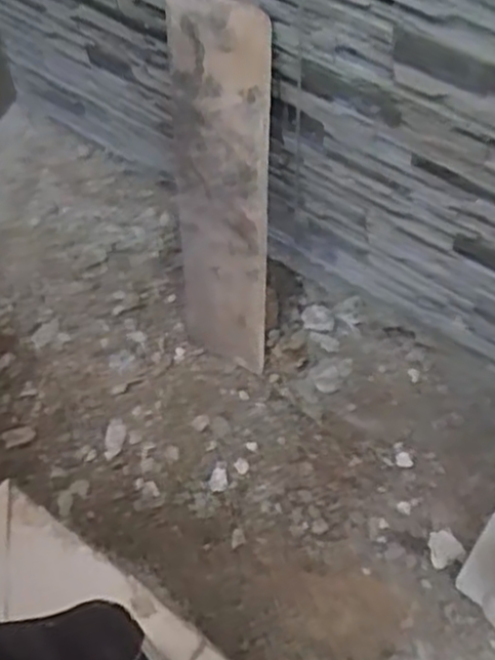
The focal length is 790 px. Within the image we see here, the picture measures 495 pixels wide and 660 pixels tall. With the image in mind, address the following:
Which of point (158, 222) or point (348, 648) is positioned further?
point (158, 222)

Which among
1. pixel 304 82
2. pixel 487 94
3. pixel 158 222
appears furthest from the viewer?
pixel 158 222

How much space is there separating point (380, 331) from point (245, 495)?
0.214 metres

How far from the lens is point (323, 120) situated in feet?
2.066

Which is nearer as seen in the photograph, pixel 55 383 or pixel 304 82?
pixel 304 82

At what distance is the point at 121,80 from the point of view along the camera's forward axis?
75.8 centimetres

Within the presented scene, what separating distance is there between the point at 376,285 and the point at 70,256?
335mm

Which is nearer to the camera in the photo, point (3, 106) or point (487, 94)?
point (487, 94)

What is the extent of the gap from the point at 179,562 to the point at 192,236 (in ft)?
0.993

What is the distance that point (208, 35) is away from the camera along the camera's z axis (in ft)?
1.995

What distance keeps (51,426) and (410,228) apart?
402 mm

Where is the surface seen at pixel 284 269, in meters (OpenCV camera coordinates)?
(0.039, -0.065, 0.845)

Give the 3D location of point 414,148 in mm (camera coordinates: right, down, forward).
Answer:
(125, -136, 589)

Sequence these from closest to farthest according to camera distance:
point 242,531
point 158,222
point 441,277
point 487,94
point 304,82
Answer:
point 487,94 < point 304,82 < point 441,277 < point 242,531 < point 158,222

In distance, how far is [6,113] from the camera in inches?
36.18

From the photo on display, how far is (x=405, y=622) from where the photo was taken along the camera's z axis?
70.9 centimetres

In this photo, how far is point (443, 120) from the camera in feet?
1.802

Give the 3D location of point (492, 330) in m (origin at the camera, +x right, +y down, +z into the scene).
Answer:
(0.217, 0.000, 0.710)

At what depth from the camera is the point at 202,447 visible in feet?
2.583

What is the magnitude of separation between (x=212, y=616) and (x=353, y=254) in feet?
1.151

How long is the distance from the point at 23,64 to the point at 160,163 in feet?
0.629

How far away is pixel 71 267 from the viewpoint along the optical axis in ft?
2.832

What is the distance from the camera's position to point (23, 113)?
0.918 m
